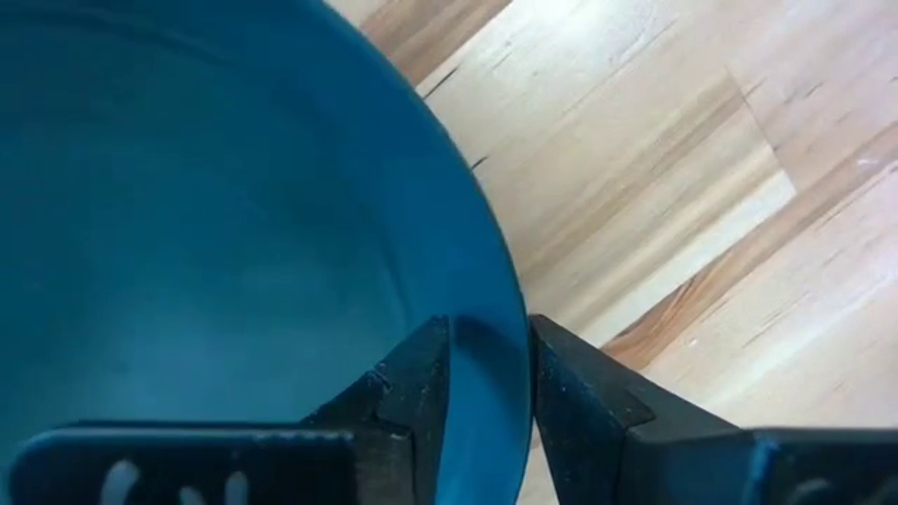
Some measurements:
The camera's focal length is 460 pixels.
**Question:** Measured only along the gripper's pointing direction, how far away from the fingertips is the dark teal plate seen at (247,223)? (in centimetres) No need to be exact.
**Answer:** I'd say 1 centimetre.

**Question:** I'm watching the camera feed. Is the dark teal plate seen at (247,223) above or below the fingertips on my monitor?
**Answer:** In the camera image, the dark teal plate seen at (247,223) is above the fingertips.

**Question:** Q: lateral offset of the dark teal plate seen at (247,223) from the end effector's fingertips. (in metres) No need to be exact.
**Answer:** From here, 0.06 metres left.

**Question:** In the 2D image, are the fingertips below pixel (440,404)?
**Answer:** No.

